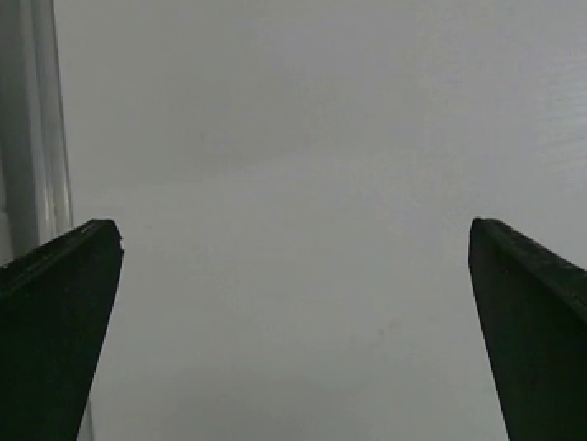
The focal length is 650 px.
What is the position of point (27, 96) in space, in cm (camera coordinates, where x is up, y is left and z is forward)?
(9.8, 21.0, 50.6)

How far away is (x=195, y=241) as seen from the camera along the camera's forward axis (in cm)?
41.5

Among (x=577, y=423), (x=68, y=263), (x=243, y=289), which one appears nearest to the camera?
(x=577, y=423)

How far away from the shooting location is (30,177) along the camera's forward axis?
20.15 inches

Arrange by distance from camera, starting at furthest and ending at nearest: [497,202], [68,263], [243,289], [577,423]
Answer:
[243,289] → [497,202] → [68,263] → [577,423]

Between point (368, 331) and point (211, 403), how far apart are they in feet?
0.36

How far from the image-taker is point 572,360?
0.09m

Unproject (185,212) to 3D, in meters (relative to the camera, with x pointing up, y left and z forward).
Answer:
(0.006, 0.069, 0.417)

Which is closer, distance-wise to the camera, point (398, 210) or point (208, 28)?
point (398, 210)

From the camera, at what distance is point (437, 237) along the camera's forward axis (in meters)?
0.37

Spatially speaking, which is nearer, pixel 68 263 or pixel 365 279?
pixel 68 263

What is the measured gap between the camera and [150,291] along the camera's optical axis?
0.42 meters

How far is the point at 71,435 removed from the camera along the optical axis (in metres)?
0.13

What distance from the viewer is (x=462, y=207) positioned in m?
0.37

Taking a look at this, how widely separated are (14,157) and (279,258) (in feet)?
0.84

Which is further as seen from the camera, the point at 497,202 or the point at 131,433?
the point at 131,433

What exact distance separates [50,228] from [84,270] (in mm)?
390

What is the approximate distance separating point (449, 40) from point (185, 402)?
27.4 cm

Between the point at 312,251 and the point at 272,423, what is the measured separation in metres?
0.10

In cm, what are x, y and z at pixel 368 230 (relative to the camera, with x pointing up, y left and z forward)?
(-0.5, -4.4, 38.2)

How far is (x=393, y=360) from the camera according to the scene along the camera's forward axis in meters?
0.38

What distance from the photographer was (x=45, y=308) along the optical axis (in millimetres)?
114

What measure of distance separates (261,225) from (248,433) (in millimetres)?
126
